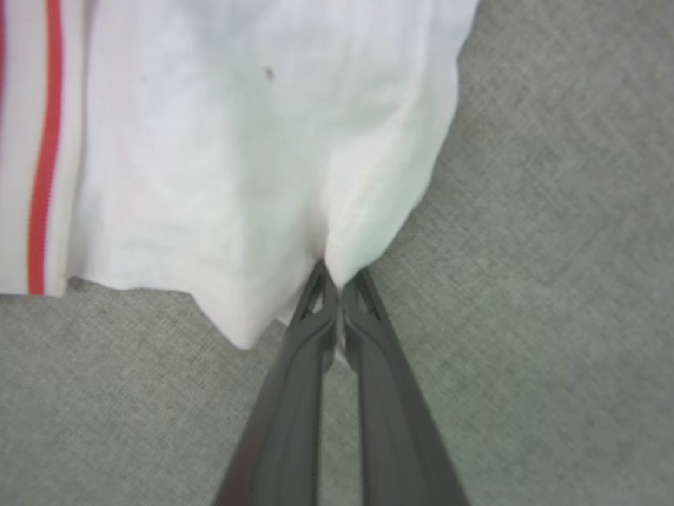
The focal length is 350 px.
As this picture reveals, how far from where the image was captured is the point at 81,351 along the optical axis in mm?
103

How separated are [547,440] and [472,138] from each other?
0.098 meters

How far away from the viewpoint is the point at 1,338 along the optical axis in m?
0.104

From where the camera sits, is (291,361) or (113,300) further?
(113,300)

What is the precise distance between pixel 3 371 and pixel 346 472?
0.379ft

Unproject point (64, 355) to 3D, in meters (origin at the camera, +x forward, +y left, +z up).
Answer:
(0.104, 0.084, -0.032)

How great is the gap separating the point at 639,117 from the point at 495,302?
6.6 centimetres

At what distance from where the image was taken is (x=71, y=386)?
0.106 meters

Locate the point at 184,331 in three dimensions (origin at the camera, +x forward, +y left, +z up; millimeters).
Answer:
(100, 45, -23)

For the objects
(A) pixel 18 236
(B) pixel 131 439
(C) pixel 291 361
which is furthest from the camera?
(B) pixel 131 439

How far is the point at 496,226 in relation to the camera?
0.315ft

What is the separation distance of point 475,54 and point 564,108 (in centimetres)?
2.9

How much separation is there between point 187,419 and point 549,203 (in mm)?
126

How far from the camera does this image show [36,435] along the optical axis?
11.2 cm

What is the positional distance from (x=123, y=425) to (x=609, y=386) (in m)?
0.155

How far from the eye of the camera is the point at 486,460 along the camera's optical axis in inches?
4.30

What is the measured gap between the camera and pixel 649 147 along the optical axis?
3.72 inches

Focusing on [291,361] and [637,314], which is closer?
[291,361]

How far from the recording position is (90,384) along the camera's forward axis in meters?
0.106

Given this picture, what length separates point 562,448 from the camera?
0.109 metres

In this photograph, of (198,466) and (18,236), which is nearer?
(18,236)

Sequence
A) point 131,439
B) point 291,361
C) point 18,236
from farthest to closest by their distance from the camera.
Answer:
point 131,439 → point 18,236 → point 291,361

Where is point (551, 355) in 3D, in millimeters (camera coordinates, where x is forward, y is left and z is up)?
(103, -65, -31)
